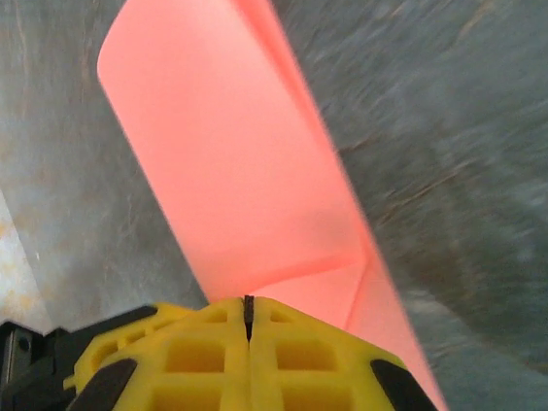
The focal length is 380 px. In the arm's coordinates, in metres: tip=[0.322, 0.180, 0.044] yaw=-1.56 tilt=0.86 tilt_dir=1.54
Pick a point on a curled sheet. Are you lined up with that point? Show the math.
Curled sheet: at (202, 80)
Spot straight below the gripper: (326, 270)
Error right in the image ≈ -0.056 m
Error up in the image ≈ 0.047 m
Image right, in the arm's axes = (cos(yaw), sin(yaw)) = (cos(-1.56), sin(-1.56)) = (0.011, -1.000)
Image up, in the arm's axes = (-sin(yaw), cos(yaw)) = (1.000, 0.011)
Move = error right × image right + error up × image up = -0.056 × (0.011, -1.000) + 0.047 × (1.000, 0.011) = (0.046, 0.057) m
Target = tip + move = (0.322, 0.180) + (0.046, 0.057) = (0.368, 0.237) m
Length of the move = √(0.046² + 0.057²) = 0.073 m
Lined up (within 0.02 m)? 0.073 ≥ 0.02, so no
